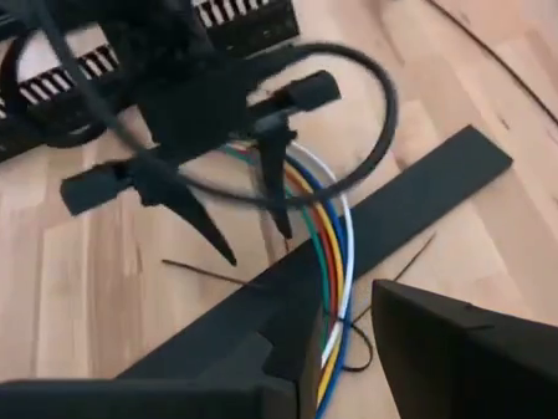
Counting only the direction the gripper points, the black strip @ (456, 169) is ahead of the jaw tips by 238 millimeters.
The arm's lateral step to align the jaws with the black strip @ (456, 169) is 115 millimeters to the right.
